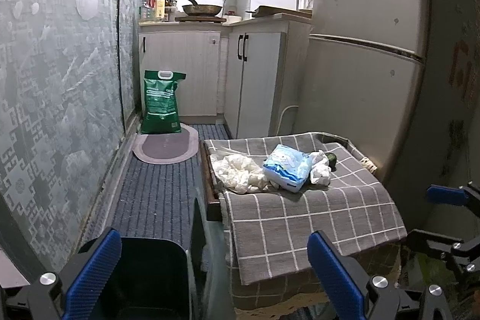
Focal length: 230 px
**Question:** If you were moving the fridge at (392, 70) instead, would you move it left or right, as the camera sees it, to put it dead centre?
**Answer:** left

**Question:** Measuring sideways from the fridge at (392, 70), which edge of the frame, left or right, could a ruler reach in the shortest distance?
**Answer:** right

